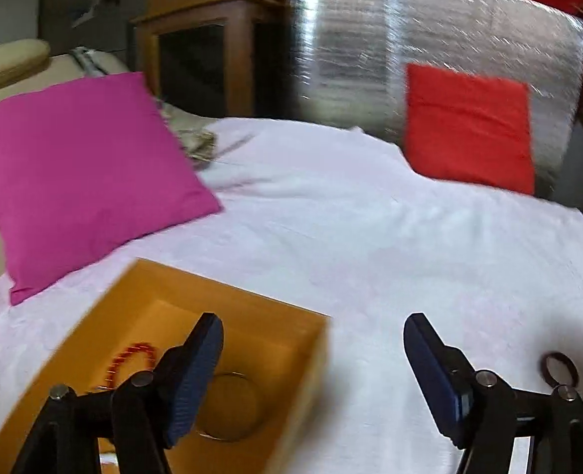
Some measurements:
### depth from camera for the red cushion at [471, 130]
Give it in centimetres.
69.6cm

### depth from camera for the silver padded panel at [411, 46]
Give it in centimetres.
76.4cm

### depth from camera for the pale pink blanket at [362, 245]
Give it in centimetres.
40.8cm

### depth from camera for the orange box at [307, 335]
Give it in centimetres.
23.4cm

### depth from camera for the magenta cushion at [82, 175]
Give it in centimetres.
36.9cm

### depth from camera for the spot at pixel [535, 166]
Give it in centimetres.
79.0cm

